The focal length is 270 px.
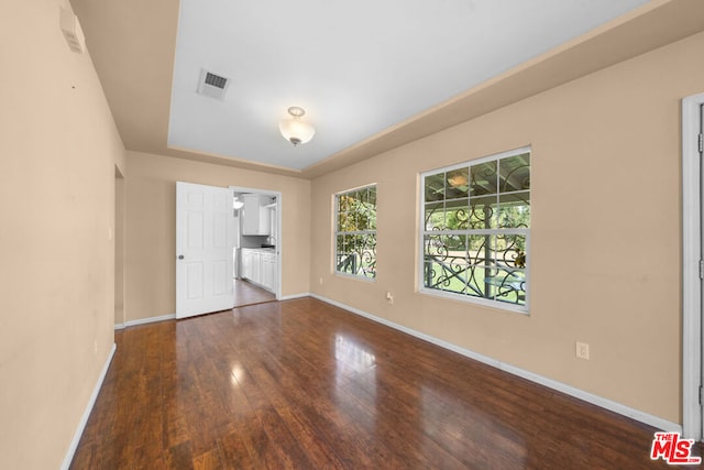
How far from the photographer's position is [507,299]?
270cm

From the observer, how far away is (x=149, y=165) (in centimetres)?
399

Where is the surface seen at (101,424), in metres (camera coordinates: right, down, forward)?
(-1.70, 1.28, 1.82)

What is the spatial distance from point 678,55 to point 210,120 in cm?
397

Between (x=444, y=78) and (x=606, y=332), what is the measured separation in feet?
7.71

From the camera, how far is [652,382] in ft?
5.95

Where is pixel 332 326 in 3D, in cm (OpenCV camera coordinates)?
(-27, 129, 377)

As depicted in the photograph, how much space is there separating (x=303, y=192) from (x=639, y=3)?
494 cm

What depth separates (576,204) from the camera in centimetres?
215

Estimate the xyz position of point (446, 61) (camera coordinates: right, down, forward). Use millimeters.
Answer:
(722, -1334, 2053)

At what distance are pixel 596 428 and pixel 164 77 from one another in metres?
4.05

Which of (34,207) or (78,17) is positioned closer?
(34,207)

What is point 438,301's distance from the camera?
10.4 feet

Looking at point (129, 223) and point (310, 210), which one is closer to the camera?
point (129, 223)

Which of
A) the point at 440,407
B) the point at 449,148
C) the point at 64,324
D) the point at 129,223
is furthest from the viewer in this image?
the point at 129,223

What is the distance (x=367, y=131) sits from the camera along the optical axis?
3430 mm

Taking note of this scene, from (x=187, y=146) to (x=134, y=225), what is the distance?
4.48 ft

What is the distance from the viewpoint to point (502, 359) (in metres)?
2.58

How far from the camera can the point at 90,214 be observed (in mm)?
1986

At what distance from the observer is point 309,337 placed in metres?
3.35

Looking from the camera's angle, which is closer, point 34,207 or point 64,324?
point 34,207

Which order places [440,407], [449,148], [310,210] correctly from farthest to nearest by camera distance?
[310,210] → [449,148] → [440,407]

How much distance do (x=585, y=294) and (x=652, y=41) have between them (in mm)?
1769
